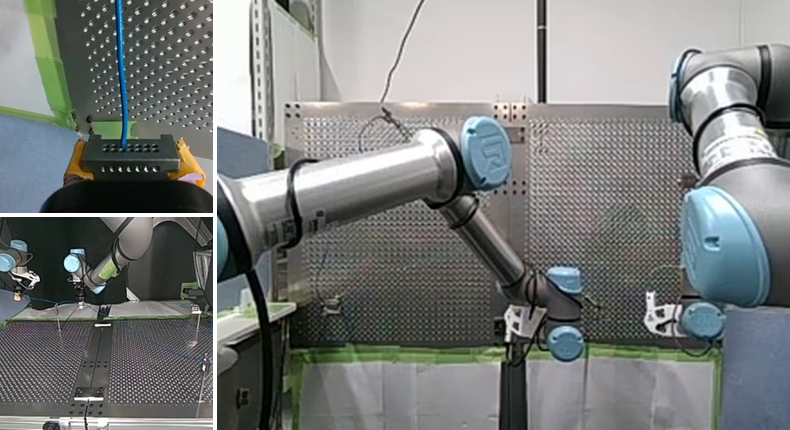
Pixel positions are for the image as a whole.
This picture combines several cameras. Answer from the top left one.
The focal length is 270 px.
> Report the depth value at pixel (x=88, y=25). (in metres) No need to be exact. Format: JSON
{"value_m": 0.34}
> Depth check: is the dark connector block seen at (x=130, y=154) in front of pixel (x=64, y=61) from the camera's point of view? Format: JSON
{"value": true}
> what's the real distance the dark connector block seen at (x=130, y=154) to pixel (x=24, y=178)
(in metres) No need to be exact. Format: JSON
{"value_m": 0.59}
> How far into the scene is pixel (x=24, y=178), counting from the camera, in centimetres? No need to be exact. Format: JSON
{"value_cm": 64}
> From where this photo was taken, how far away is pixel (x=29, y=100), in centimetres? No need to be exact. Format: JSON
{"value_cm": 49}
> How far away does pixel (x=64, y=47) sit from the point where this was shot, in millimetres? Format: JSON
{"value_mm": 380}
